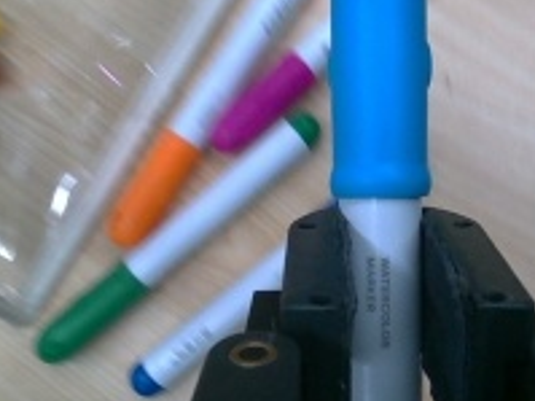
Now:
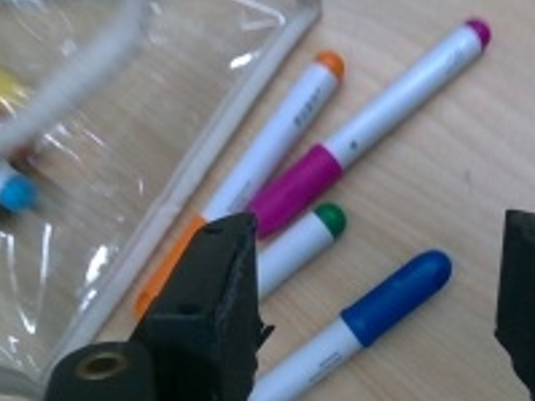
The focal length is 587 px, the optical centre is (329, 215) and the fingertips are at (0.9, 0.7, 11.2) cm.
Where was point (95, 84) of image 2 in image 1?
[56, 3]
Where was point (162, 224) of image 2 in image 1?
[129, 141]
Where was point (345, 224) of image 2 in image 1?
[319, 134]
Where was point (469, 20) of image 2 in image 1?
out of view
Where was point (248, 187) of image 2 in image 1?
[218, 99]
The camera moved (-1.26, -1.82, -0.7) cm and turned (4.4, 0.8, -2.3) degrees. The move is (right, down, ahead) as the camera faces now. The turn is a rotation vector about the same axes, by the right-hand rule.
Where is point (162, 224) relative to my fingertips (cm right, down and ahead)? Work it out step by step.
Match in image 1: (129, 141)
Lens distortion: small
With the camera's turn undone = (129, 141) rotated by (-4.4, -0.8, 2.3) degrees = (124, 178)
Disparity in y = 178 - 224 = -46 px
Pixels from centre = 178 - 215 = -37 px
Depth = (focal length * move down - pixels from centre * move ahead) / disparity = (587 * (-1.82) - (-37) * (-0.7)) / (-46) = (-1068.34 - 25.9) / (-46) = -1094.24 / (-46) = 23.8 cm
Right of the camera = (x - centre x) * depth / focal length = (162 - 329) * 23.8 / 587 = -6.8 cm
Down from the camera = (y - centre y) * depth / focal length = (224 - 215) * 23.8 / 587 = 0.4 cm
Offset = (right, down, depth) - fingertips = (-6.8, 0.4, 23.8) - (0.9, 0.7, 11.2) = (-7.7, -0.3, 12.6) cm
Between the fingers? no
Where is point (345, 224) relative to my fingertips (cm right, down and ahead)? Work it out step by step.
Match in image 1: (319, 134)
Lens distortion: small
With the camera's turn undone = (319, 134) rotated by (-4.4, -0.8, 2.3) degrees = (313, 179)
Disparity in y = 179 - 224 = -45 px
Pixels from centre = 179 - 215 = -36 px
Depth = (focal length * move down - pixels from centre * move ahead) / disparity = (587 * (-1.82) - (-36) * (-0.7)) / (-45) = (-1068.34 - 25.2) / (-45) = -1093.54 / (-45) = 24.3 cm
Right of the camera = (x - centre x) * depth / focal length = (345 - 329) * 24.3 / 587 = 0.7 cm
Down from the camera = (y - centre y) * depth / focal length = (224 - 215) * 24.3 / 587 = 0.4 cm
Offset = (right, down, depth) - fingertips = (0.7, 0.4, 24.3) - (0.9, 0.7, 11.2) = (-0.2, -0.3, 13.1) cm
Between the fingers? no
